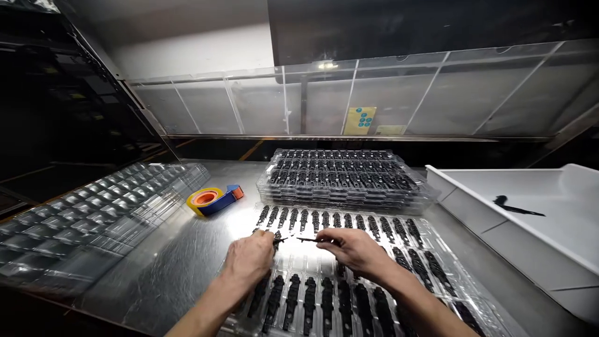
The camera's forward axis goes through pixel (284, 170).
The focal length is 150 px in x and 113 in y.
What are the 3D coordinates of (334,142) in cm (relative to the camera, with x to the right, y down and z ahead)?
(32.7, -23.9, 96.5)

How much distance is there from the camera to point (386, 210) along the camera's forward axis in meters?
0.437

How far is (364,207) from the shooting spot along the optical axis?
43.9 cm

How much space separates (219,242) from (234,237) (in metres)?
0.039

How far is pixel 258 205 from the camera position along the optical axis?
1.592 feet

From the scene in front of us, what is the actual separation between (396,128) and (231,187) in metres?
0.669

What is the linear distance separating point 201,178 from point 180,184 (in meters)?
0.092

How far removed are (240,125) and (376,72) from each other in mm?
524

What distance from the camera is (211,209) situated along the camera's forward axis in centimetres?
45.8

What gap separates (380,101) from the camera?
0.491 meters

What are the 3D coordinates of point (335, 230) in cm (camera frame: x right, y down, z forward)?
(9.1, 14.2, 26.2)

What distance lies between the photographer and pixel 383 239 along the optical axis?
361 millimetres

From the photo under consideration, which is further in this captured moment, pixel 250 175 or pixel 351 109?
pixel 250 175

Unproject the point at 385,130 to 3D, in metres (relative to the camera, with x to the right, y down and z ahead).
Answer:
(0.381, -0.199, 0.559)

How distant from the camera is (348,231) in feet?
0.818

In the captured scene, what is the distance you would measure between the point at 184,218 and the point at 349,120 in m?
0.772

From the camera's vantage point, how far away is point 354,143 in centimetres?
92.3

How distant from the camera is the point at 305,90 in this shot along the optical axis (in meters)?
0.509

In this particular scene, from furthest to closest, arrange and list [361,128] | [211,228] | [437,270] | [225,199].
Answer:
[361,128] > [225,199] > [211,228] > [437,270]

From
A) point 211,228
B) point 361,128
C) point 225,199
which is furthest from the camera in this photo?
point 361,128

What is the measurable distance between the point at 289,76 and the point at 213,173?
0.598 m

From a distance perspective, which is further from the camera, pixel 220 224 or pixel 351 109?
pixel 351 109

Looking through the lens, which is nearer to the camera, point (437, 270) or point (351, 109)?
point (437, 270)
